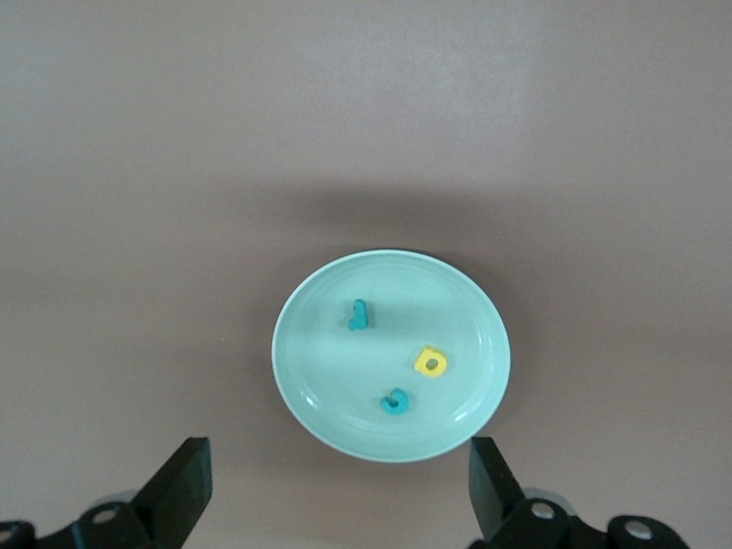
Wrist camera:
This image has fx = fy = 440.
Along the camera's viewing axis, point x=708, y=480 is 16in out.
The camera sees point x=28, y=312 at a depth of 16in.
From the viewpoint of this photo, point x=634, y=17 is 12in away.
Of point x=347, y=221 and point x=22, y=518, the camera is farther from point x=22, y=518.
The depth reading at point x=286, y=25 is 12in.
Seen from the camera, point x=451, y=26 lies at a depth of 12in.
